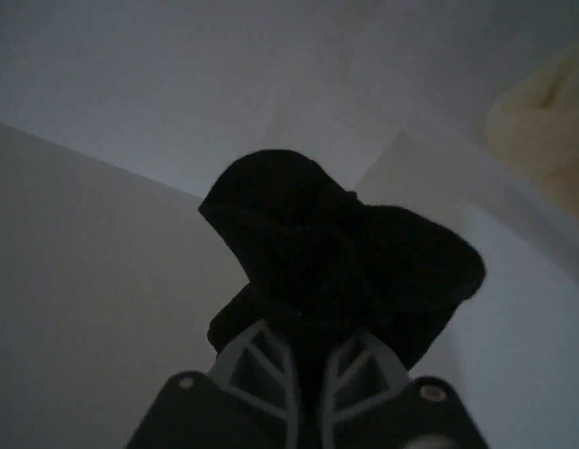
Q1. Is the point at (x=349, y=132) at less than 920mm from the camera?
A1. Yes.

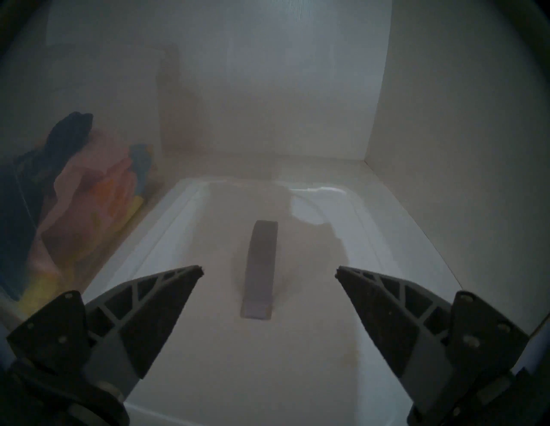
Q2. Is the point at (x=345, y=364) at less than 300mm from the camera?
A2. Yes.

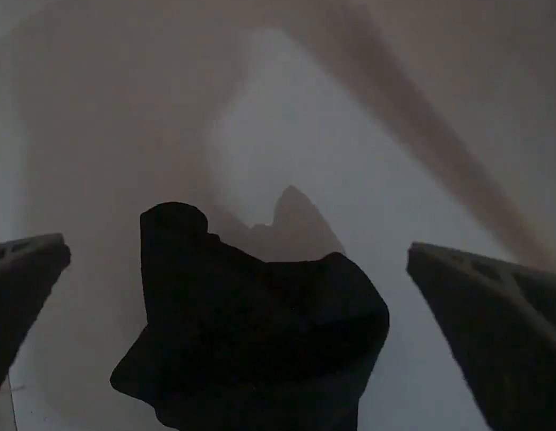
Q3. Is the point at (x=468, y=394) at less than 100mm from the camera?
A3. No.

